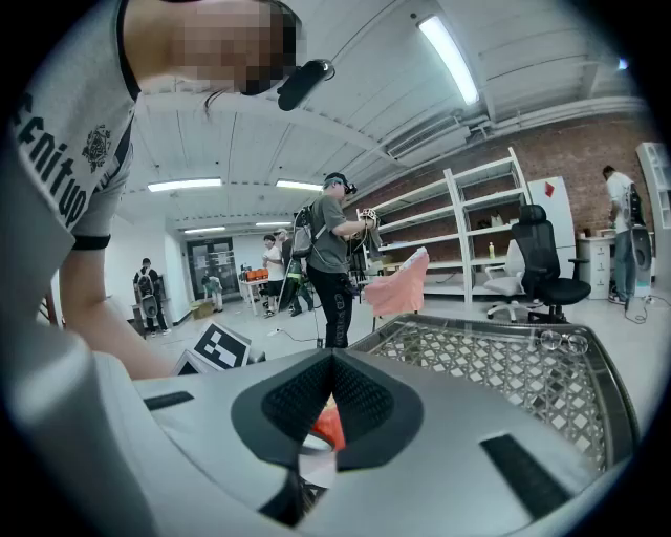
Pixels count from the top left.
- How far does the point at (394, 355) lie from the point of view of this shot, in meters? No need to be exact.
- 0.37 meters
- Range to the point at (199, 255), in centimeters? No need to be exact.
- 411 centimeters
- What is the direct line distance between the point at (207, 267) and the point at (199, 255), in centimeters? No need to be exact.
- 47 centimeters
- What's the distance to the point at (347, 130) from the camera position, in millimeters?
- 1796 millimeters
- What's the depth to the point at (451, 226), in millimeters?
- 2167 millimeters
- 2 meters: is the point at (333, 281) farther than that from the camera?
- no
